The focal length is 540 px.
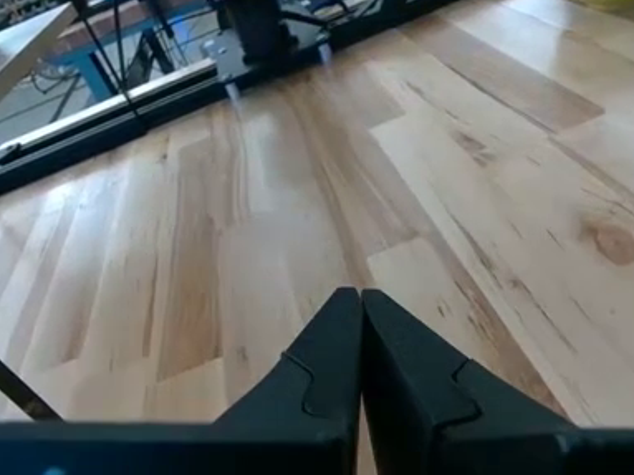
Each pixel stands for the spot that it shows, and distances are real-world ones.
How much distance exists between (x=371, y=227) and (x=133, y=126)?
0.368 m

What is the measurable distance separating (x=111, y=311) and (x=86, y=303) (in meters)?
0.029

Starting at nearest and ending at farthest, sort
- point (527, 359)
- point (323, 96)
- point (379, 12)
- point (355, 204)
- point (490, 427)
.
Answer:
1. point (490, 427)
2. point (527, 359)
3. point (355, 204)
4. point (323, 96)
5. point (379, 12)

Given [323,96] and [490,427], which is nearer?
[490,427]

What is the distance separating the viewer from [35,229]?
19.12 inches

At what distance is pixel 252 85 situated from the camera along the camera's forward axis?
0.590m

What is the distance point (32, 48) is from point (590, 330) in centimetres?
39.5

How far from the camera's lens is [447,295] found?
0.862 feet

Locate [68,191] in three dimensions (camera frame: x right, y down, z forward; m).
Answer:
(-0.246, -0.046, 0.530)

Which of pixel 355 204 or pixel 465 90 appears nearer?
pixel 355 204

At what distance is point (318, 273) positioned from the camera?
309mm

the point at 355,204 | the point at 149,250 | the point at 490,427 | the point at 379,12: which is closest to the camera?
the point at 490,427

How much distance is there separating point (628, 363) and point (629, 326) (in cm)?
1.9

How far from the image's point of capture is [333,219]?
346 millimetres

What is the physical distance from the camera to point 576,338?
8.74 inches

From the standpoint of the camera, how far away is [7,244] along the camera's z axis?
0.479 metres

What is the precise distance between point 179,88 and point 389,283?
0.433m

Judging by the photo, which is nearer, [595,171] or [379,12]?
[595,171]

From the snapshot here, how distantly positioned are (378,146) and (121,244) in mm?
209

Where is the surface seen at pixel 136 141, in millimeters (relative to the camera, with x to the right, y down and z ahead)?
(-196, -105, 581)

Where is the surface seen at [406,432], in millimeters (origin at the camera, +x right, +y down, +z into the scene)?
(12, 26, 73)

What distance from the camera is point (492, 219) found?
0.295 metres

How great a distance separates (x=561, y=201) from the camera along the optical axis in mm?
288
